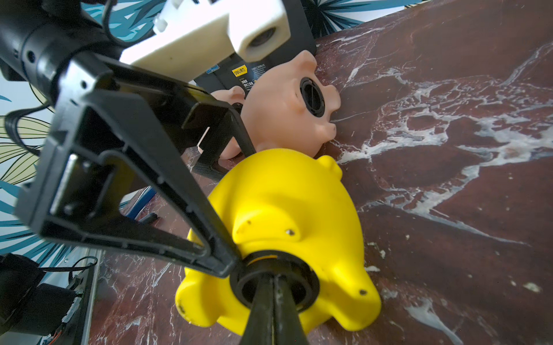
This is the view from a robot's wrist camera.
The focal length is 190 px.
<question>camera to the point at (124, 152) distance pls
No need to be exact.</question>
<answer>0.07 metres</answer>
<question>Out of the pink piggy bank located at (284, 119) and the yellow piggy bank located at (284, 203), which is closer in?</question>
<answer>the yellow piggy bank</answer>
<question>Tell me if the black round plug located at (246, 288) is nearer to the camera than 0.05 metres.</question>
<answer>no</answer>
